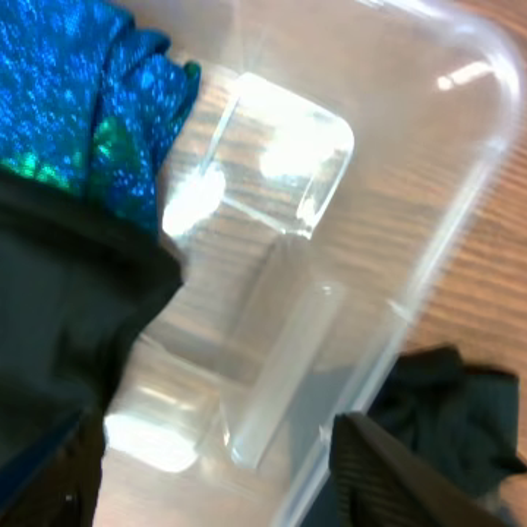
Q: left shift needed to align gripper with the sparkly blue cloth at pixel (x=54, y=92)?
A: Yes
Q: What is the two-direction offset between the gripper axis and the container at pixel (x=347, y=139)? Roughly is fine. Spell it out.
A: Seventy-six millimetres to the right, twenty-one millimetres up
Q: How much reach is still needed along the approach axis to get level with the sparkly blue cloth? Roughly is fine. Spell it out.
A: One hundred fifty-nine millimetres
